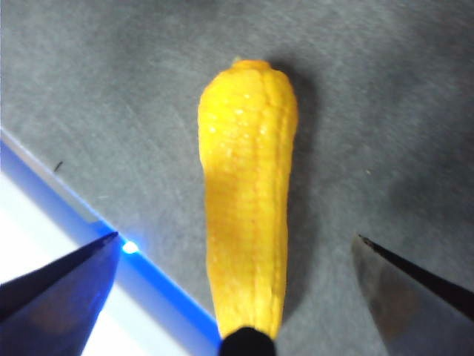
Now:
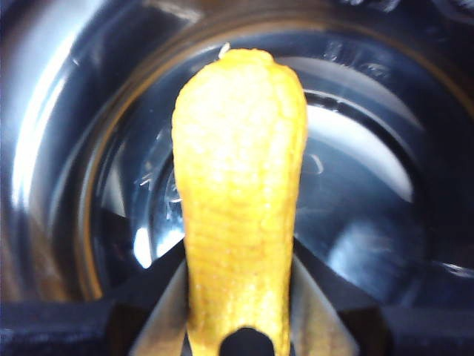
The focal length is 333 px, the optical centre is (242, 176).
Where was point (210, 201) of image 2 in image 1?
moved
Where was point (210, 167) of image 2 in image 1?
moved
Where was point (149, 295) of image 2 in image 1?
on the gripper
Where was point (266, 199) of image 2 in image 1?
moved
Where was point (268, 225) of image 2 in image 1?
moved
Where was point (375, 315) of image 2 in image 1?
on the gripper
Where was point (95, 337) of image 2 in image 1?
on the gripper
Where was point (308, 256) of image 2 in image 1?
on the gripper
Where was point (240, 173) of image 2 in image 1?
moved
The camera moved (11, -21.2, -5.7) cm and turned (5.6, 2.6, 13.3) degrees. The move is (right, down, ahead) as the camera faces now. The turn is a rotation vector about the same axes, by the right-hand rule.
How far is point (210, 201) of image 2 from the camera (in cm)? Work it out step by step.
Match in image 1: it moved, so can't triangulate
Depth: about 9.2 cm
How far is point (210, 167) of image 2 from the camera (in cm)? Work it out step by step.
Match in image 1: it moved, so can't triangulate
Depth: about 8.9 cm
